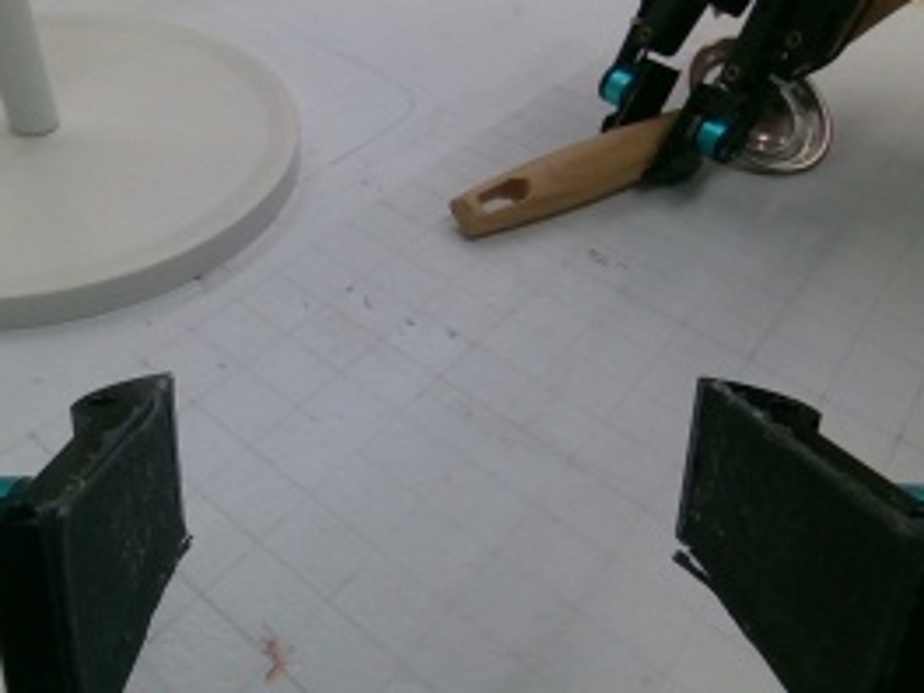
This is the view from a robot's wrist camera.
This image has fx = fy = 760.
In camera coordinates, the wooden handle at pixel (586, 169) has a depth of 29 centimeters.
The physical width of the wooden handle at pixel (586, 169) comes out to 2 centimeters.
